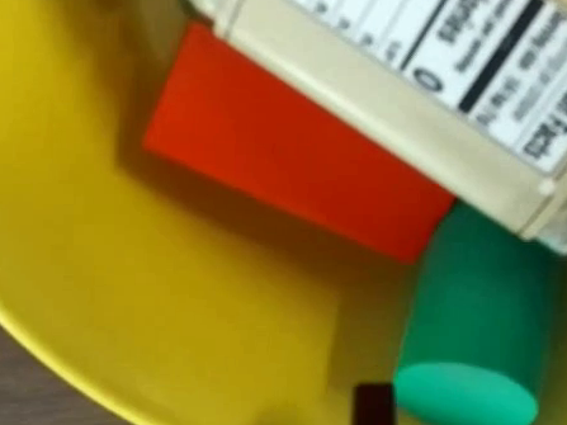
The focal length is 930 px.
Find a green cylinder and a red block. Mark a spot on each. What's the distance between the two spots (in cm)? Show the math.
Green cylinder: at (473, 363), depth ≈ 17.0 cm
Red block: at (236, 124), depth ≈ 17.6 cm
Offset in the image plane ≈ 6.3 cm
Depth offset = 17.6 - 17.0 = 0.6 cm
Straight-line distance = √(offset in the image plane² + depth offset²) = √(6.3² + 0.6²) = 6.3 cm
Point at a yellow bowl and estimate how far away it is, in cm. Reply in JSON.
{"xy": [213, 319], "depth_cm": 18.7}
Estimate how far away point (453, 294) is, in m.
0.179
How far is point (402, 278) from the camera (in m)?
0.211
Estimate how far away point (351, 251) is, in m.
0.211
